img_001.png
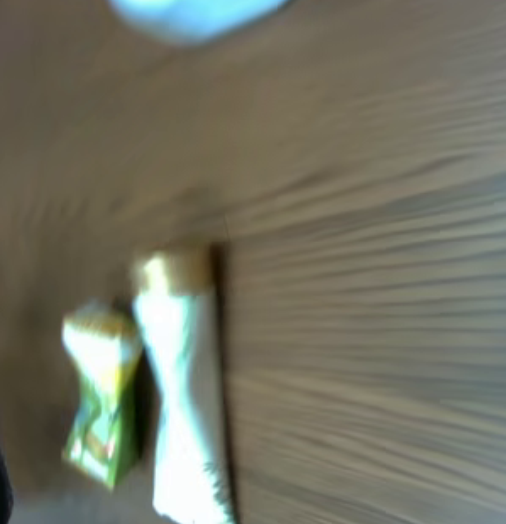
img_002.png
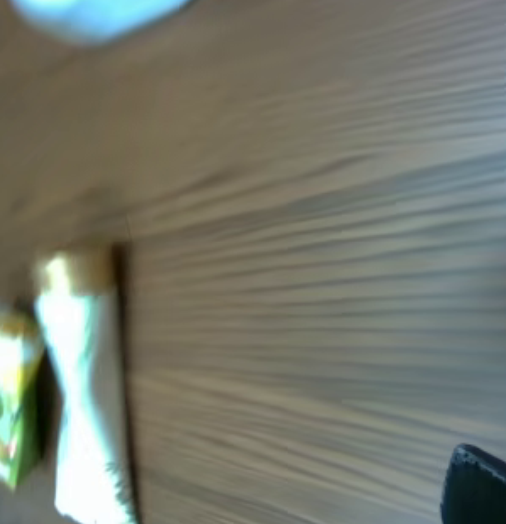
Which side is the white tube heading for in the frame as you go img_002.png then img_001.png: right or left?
right
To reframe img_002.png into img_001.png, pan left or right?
left
